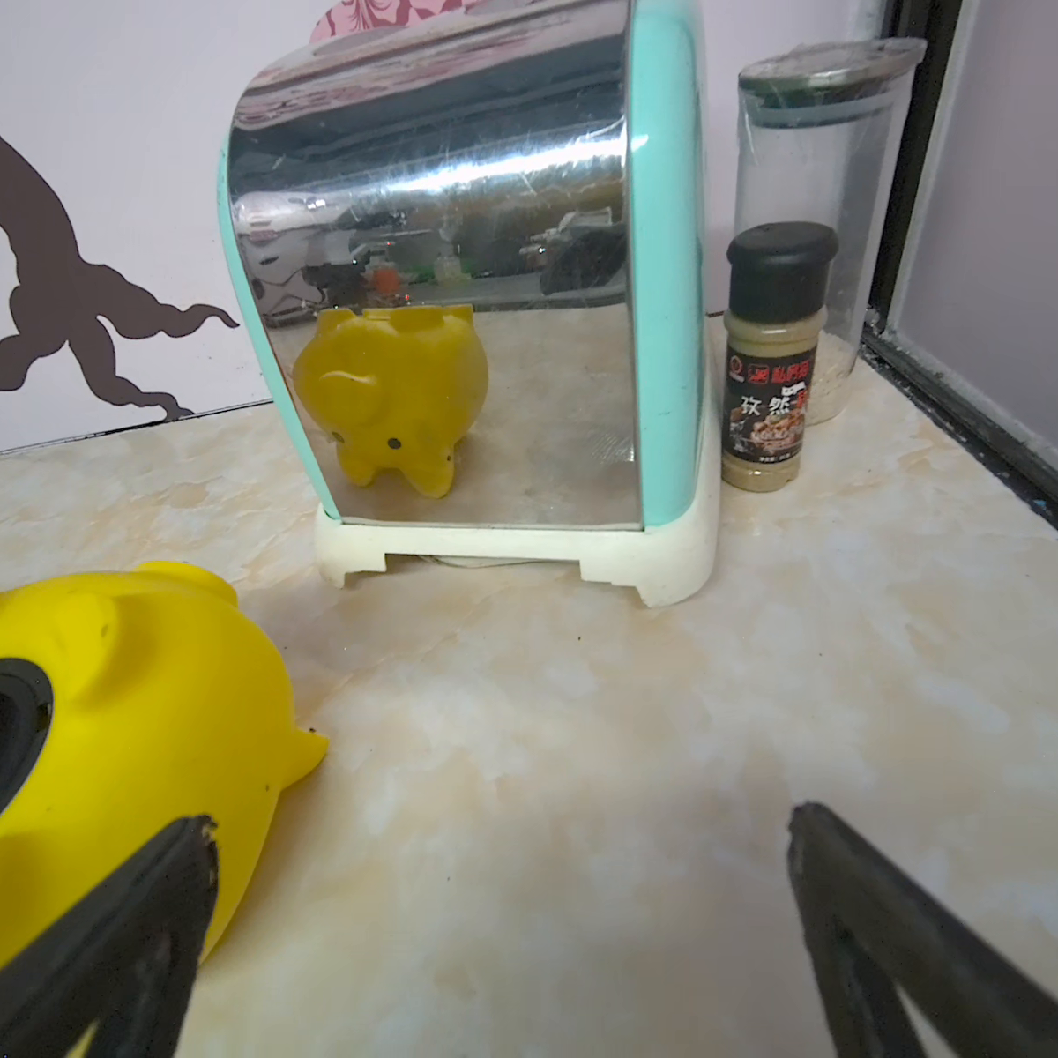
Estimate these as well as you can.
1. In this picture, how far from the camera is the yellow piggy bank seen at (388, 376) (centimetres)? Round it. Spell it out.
Twenty-two centimetres.
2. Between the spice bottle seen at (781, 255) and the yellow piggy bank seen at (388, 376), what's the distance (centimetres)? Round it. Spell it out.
Sixteen centimetres.
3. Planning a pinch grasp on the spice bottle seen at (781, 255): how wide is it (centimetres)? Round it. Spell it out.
Four centimetres.
